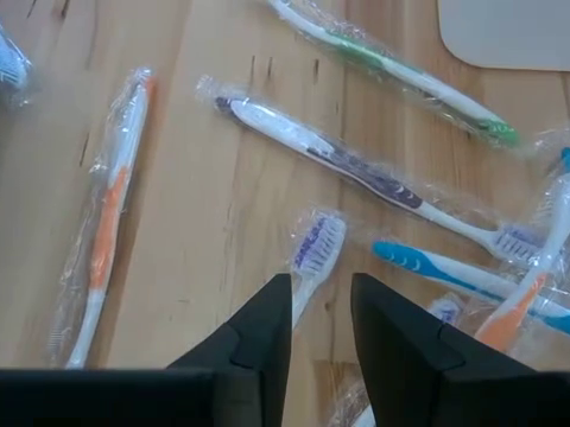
Input: Which side edge of the image, left or right, would the white toothbrush near (510, 242) reach if pushed sideways along the longest route out? Answer in JSON.
Output: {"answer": "left"}
Input: If I pad the canvas so the blue toothbrush near (470, 280) ends up centred, which side needs the extra padding, right or left? Answer in JSON.
Output: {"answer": "right"}
